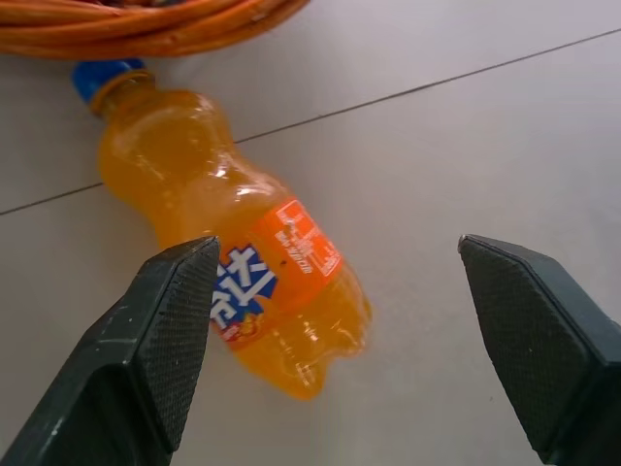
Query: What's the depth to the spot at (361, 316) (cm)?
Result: 15.5 cm.
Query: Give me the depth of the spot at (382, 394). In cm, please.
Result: 18.9 cm.
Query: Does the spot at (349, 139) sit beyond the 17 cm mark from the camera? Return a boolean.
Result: True
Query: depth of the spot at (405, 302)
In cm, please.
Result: 20.8 cm.
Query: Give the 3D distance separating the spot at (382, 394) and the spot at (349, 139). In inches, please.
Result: 5.5 in.
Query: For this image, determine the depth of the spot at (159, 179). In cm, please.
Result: 14.4 cm.
